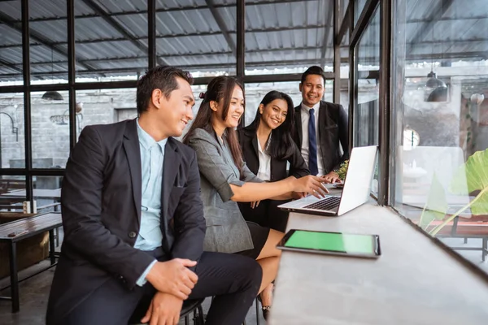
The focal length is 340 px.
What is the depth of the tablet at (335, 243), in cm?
95.2
